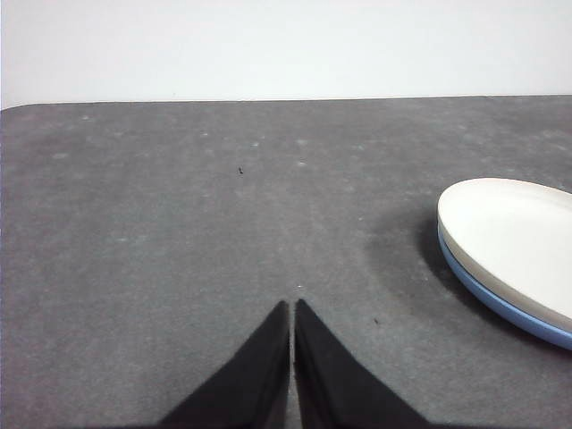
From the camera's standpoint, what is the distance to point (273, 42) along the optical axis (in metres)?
0.66

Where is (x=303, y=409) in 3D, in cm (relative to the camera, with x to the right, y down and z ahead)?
(0.3, 5.2, 10.9)

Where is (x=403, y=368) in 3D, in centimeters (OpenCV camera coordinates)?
(6.8, 9.5, 25.2)

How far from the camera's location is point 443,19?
2.269ft

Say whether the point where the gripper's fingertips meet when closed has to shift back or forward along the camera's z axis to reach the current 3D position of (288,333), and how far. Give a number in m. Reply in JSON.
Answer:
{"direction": "back", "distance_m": 0.018}

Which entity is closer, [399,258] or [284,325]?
[284,325]

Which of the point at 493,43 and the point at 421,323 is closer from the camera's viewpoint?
the point at 421,323

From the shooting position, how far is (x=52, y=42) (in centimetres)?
59.9

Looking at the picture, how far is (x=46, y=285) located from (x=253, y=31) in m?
0.50

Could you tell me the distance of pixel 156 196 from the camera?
1.371 ft

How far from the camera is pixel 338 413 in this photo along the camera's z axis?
69 mm

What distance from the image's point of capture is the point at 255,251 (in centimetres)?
34.6

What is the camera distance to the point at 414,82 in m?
0.75

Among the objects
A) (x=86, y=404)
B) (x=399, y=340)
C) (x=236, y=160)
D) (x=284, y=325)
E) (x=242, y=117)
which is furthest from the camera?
(x=242, y=117)

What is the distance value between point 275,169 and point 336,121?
0.660 ft

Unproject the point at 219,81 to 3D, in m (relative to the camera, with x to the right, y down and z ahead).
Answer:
(-0.122, -0.222, 0.677)

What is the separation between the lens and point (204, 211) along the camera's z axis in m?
0.40

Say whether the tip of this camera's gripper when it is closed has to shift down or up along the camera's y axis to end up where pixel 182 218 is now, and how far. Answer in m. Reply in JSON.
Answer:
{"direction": "up", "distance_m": 0.026}

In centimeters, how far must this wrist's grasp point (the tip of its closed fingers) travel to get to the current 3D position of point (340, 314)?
17.3

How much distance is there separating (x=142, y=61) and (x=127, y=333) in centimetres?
50.4

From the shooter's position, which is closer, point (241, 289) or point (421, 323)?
point (421, 323)

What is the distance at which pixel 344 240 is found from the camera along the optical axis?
36.6 cm

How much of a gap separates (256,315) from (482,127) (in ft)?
1.73

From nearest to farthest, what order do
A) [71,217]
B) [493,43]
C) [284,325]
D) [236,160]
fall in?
[284,325] → [71,217] → [236,160] → [493,43]

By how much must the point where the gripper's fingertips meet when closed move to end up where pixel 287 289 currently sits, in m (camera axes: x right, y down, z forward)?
(-0.005, 0.027, 0.185)

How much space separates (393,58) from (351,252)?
49.1cm

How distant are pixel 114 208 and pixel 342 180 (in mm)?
243
